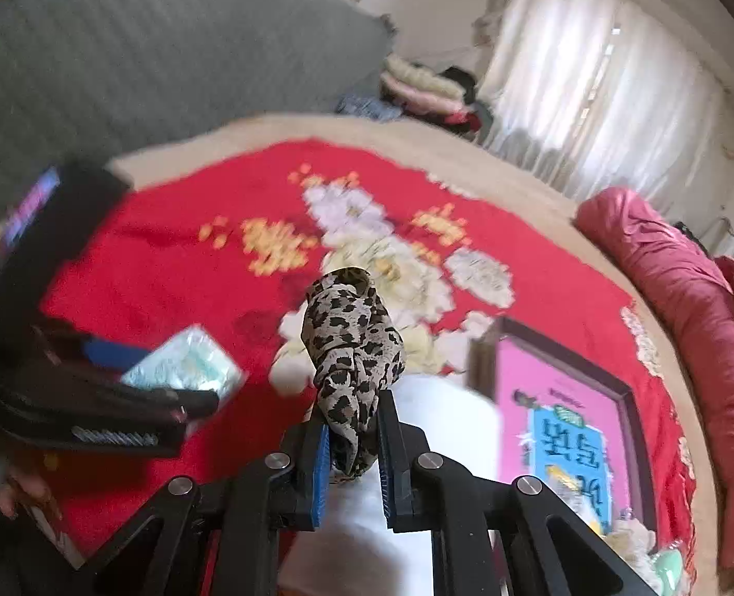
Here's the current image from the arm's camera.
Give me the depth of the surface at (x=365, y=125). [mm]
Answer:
The surface at (x=365, y=125) sits about 1040 mm away.
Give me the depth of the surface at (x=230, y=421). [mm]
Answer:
The surface at (x=230, y=421) sits about 177 mm away.
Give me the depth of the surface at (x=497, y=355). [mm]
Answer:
The surface at (x=497, y=355) sits about 247 mm away.
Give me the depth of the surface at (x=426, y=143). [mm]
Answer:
The surface at (x=426, y=143) sits about 1083 mm away.
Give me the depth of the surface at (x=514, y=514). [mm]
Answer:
The surface at (x=514, y=514) sits about 57 mm away.
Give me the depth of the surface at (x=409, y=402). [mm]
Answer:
The surface at (x=409, y=402) sits about 148 mm away.
